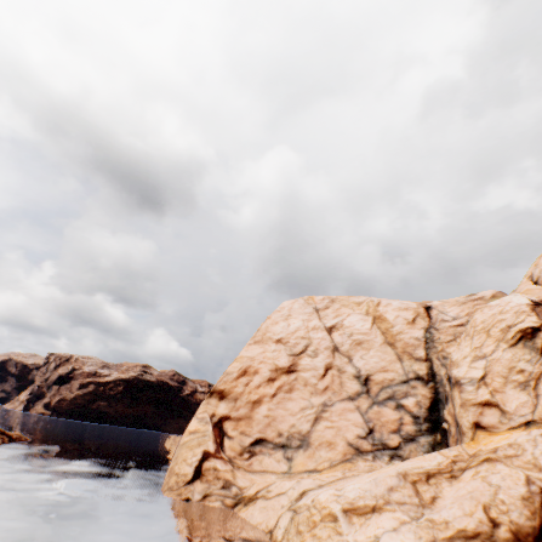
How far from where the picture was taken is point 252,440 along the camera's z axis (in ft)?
149

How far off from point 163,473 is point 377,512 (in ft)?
101

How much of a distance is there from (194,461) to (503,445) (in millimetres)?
27192

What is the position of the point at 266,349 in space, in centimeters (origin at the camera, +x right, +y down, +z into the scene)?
(-91, 1160, 5455)

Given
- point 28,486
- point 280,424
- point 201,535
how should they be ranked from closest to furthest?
point 201,535 → point 28,486 → point 280,424

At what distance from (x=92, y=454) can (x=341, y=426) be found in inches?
1327

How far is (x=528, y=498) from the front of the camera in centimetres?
2094

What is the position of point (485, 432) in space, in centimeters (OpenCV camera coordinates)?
(1649, 1277, 3076)

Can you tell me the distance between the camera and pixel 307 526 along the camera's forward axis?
82.7 feet

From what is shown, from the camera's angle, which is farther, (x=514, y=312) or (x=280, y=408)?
(x=280, y=408)

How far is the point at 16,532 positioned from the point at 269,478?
85.1 feet

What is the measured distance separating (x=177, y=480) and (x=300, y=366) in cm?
2206

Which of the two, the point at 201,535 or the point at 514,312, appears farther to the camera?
the point at 514,312

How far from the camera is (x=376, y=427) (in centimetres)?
4378

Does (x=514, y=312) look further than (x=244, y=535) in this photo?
Yes

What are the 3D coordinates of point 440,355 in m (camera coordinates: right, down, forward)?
(19.03, 10.03, 45.35)

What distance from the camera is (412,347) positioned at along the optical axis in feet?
157

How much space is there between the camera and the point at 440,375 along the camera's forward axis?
44.3 metres

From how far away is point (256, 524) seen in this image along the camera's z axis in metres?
30.6

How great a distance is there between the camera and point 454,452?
28949 millimetres

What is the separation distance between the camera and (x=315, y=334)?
55.4 meters

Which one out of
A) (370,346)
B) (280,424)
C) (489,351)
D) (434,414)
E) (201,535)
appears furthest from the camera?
(370,346)

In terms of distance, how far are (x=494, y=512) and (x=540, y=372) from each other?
15.0 m
